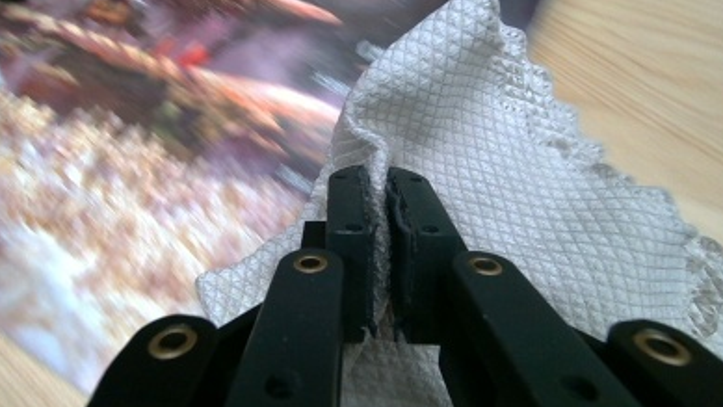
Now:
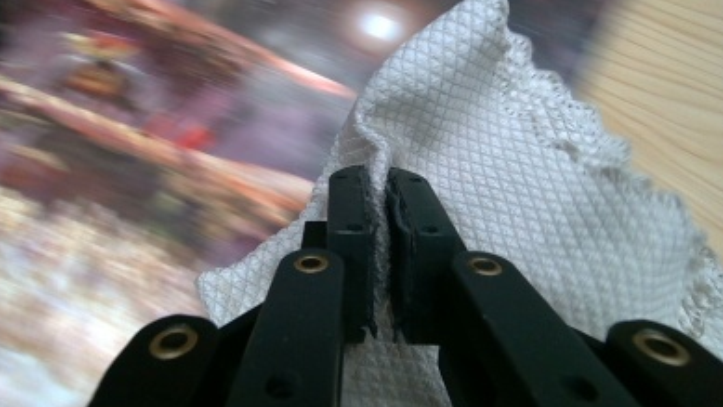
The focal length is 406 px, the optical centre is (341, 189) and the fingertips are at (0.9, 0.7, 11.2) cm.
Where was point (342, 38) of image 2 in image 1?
out of view
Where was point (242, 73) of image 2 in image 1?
[242, 4]
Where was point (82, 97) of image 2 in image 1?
[99, 25]
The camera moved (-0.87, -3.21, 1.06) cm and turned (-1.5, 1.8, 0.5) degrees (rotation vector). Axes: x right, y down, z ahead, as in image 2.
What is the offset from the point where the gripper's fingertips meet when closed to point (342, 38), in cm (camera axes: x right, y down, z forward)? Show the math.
In image 1: out of view, so can't triangulate
Depth ≈ 13.8 cm
Right of the camera = (x - centre x) * depth / focal length = (342 - 341) * 13.8 / 406 = 0.0 cm
Down from the camera = (y - centre y) * depth / focal length = (38 - 189) * 13.8 / 406 = -5.1 cm
Offset = (right, down, depth) - fingertips = (0.0, -5.1, 13.8) - (0.9, 0.7, 11.2) = (-0.9, -5.8, 2.6) cm
Would closing now pinch that exact spot? no
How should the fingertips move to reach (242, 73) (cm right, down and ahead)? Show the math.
In image 1: (242, 4)
Lens distortion: small
Without the rotation = (242, 4) rotated by (1.5, -1.8, -0.5) degrees = (225, -10)
Parallax in y = -10 - 73 = -83 px
Pixels from centre = -10 - 189 = -199 px
Depth = (focal length * move down - pixels from centre * move ahead) / parallax = (406 * (-3.21) - (-199) * 1.06) / (-83) = (-1303.26 - (-210.94)) / (-83) = -1092.32 / (-83) = 13.2 cm
Right of the camera = (x - centre x) * depth / focal length = (242 - 341) * 13.2 / 406 = -3.2 cm
Down from the camera = (y - centre y) * depth / focal length = (73 - 189) * 13.2 / 406 = -3.8 cm
Offset = (right, down, depth) - fingertips = (-3.2, -3.8, 13.2) - (0.9, 0.7, 11.2) = (-4.1, -4.5, 2.0) cm
Would closing now pinch that exact spot? no
